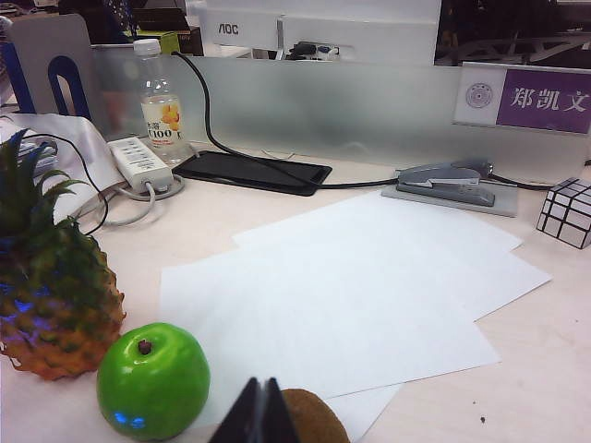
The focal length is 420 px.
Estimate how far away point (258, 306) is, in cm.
42.7
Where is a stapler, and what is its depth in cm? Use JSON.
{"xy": [448, 181], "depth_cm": 59.2}
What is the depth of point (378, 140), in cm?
70.2
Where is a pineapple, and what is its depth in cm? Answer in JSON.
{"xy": [51, 295], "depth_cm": 31.1}
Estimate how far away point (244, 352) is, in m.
0.38
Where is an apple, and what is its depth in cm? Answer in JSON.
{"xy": [152, 380], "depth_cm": 28.2}
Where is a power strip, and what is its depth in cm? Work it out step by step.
Location: (139, 163)
Endpoints: (123, 177), (155, 154)
Span in pixels = √((155 - 123)² + (177 - 154)²) = 39 px
True span ≈ 6.3 cm
Depth = focal length × true span / span in pixels = 420 × 6.3 / 39 = 67.8 cm
